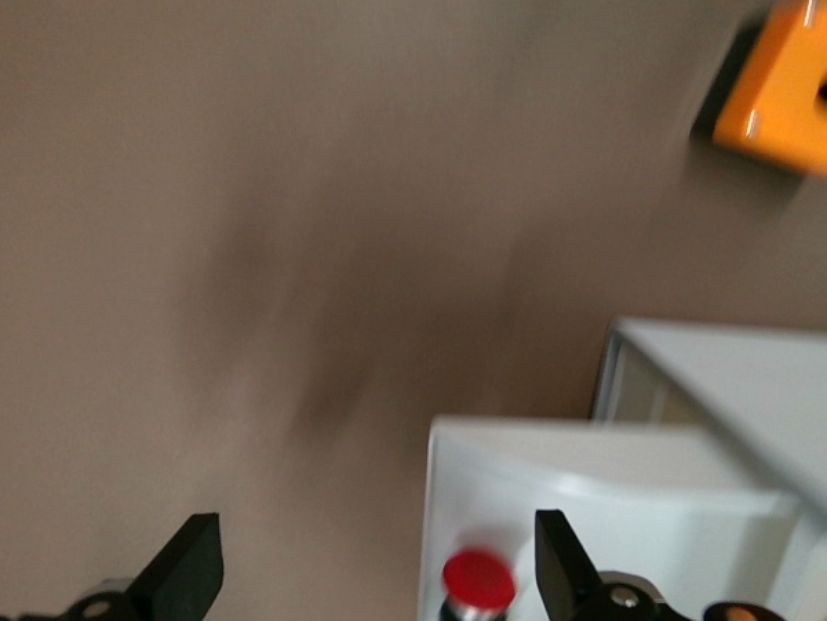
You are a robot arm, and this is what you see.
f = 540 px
What planar move lines the claw up with the orange box at (786, 113), no forward motion? Report lengths in millimetres. -> 222 millimeters to the right; 163 millimeters up.
Which horizontal and vertical shift centers the end effector on the red button? Report lengths in millimetres. -> 45 millimeters to the right; 79 millimeters down.
I need the approach-axis distance from the fingertips to the orange box at (786, 113). Report lengths in millimetres. -> 152 millimeters.
